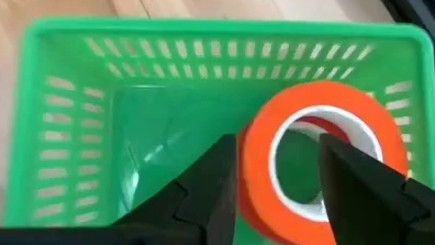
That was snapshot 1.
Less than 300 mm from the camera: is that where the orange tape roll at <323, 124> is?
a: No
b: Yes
b
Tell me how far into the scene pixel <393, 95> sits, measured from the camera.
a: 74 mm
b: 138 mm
b
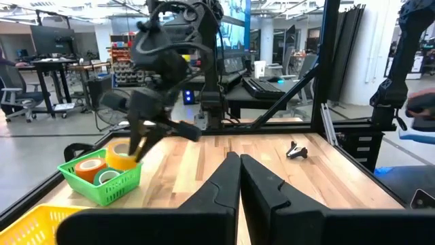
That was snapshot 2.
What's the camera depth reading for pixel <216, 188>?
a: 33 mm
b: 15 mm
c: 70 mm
c
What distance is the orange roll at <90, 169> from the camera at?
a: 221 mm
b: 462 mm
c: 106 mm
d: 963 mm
b
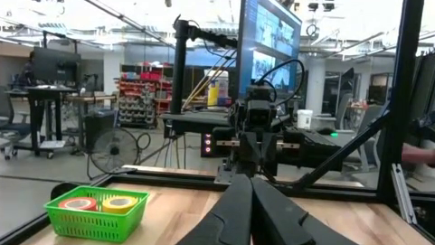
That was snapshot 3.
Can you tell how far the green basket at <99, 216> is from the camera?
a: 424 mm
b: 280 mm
a
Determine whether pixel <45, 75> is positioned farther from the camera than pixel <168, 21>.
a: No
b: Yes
a
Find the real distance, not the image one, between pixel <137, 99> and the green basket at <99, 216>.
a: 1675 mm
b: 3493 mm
b
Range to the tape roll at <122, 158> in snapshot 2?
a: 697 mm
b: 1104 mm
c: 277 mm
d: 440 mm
d
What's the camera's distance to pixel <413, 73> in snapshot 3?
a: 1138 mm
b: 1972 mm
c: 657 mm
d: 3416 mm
c
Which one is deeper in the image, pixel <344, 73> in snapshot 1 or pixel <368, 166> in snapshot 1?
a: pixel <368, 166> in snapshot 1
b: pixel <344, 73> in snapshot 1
b
